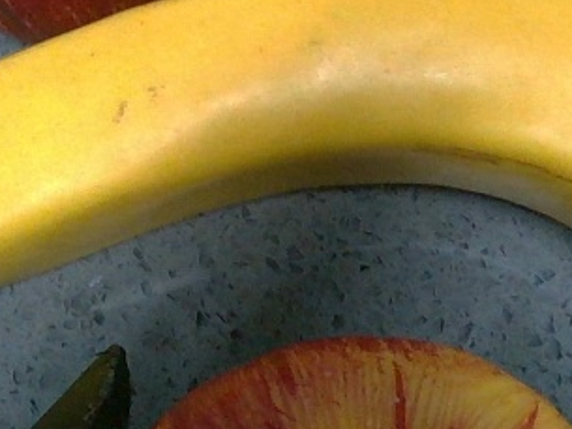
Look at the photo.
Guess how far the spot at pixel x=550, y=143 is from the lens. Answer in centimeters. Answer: 11.4 cm
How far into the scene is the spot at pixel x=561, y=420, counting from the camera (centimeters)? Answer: 7.8 cm
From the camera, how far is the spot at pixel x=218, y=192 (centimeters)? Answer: 12.9 cm
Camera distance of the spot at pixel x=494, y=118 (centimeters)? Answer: 11.4 cm
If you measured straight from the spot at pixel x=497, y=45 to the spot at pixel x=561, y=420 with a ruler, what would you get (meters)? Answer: 0.059 m
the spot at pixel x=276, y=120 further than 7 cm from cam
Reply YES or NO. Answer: YES
